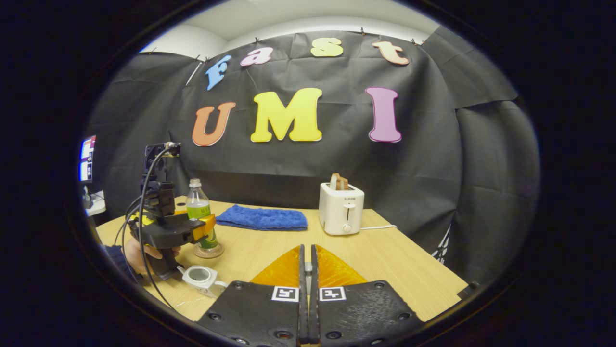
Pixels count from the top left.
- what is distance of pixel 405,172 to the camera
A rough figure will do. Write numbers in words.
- Twenty-two inches
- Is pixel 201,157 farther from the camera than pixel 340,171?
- Yes
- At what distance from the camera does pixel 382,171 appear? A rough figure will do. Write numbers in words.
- Twenty-three inches
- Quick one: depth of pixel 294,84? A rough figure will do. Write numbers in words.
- Twenty-five inches
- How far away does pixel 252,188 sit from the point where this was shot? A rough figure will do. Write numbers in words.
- Twenty-seven inches
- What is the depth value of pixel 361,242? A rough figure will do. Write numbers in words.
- Fifteen inches
